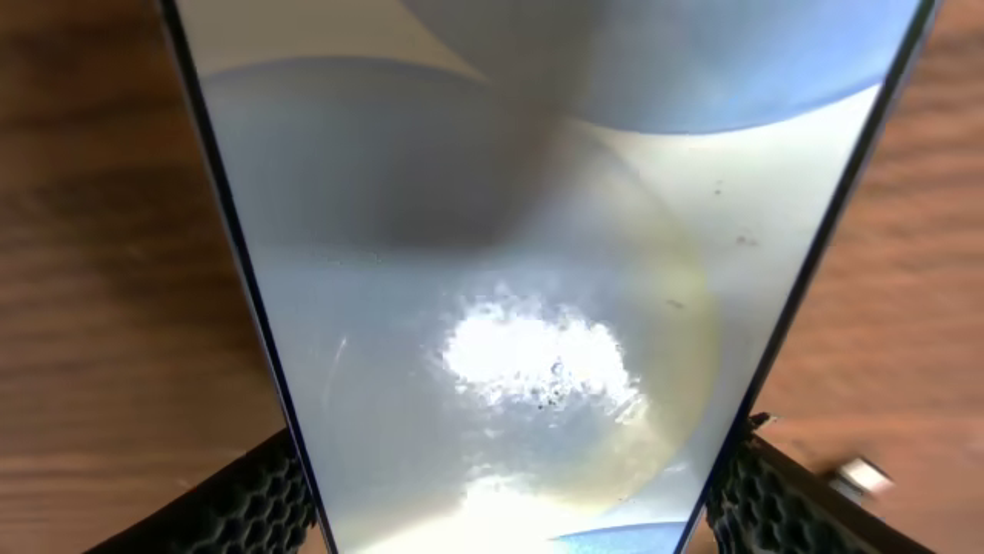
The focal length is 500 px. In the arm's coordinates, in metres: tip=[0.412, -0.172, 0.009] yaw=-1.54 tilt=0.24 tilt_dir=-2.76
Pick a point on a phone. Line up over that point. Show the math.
Phone: pixel (534, 179)
Where the gripper would land: (488, 455)
Gap right in the image ≈ 0.006 m
Gap up in the image ≈ 0.058 m
Image right, in the arm's axes = (cos(yaw), sin(yaw)) = (cos(-1.54), sin(-1.54)) = (0.031, -1.000)
Image up, in the arm's axes = (-sin(yaw), cos(yaw)) = (1.000, 0.031)
Move = gap right × image right + gap up × image up = 0.006 × (0.031, -1.000) + 0.058 × (1.000, 0.031) = (0.058, -0.004) m
Goal = tip + move = (0.412, -0.172) + (0.058, -0.004) = (0.470, -0.176) m
Distance to move = √(0.058² + (-0.004)²) = 0.058 m
Already lined up (within 0.02 m)? 0.058 ≥ 0.02, so no
